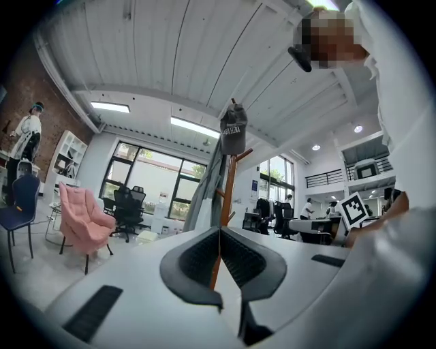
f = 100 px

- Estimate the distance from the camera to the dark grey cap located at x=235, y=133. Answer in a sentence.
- I'd say 0.44 meters.
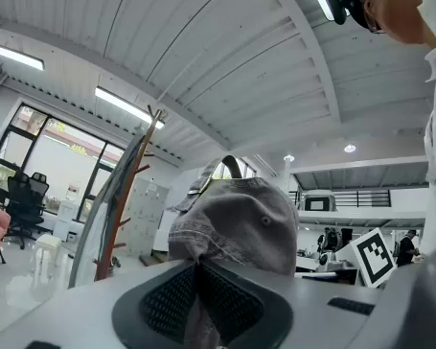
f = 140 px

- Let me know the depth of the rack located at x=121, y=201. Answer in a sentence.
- I'd estimate 0.60 meters.
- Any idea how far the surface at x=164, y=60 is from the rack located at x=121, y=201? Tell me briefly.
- Best guess: 1.89 meters.
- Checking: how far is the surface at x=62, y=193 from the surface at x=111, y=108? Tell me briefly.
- Around 2.33 meters.
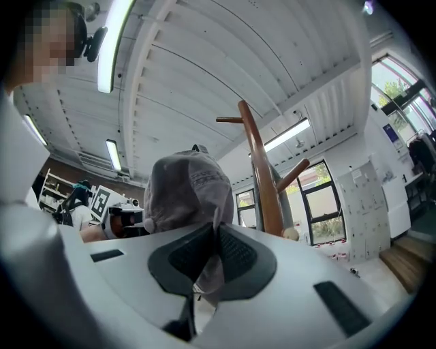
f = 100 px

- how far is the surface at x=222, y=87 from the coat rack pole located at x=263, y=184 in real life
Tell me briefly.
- ~1.53 meters
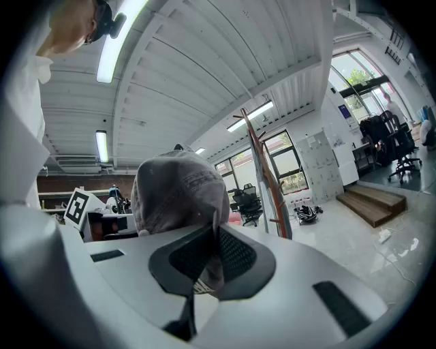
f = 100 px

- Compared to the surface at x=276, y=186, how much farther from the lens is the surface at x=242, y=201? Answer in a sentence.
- The gap is 2.54 meters.
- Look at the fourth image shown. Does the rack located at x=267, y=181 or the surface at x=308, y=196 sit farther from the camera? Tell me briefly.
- The surface at x=308, y=196, I'd say.
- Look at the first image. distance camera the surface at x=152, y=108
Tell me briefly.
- Close to 1.96 meters.
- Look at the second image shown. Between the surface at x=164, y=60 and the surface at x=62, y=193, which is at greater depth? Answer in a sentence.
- The more distant is the surface at x=62, y=193.
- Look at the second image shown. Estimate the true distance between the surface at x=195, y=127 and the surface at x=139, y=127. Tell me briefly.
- Approximately 1.04 meters.
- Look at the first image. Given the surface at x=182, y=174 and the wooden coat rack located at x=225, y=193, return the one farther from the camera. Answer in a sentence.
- I think the surface at x=182, y=174.
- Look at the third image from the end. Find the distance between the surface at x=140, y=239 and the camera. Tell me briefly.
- Roughly 2.93 meters.
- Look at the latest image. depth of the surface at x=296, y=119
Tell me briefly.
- Somewhere near 2.87 meters.
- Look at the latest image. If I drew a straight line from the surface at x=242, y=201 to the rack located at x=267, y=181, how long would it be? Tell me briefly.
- Roughly 2.68 meters.
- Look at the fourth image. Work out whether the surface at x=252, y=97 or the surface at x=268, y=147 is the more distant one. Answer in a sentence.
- The surface at x=268, y=147 is the farther one.
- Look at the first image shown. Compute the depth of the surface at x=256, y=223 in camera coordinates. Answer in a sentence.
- It's about 4.37 meters away.
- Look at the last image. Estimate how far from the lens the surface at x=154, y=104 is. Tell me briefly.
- Estimated at 1.57 meters.
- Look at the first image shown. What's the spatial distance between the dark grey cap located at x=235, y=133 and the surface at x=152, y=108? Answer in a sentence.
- I'd say 2.66 meters.
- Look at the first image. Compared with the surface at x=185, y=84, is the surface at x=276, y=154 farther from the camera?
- yes
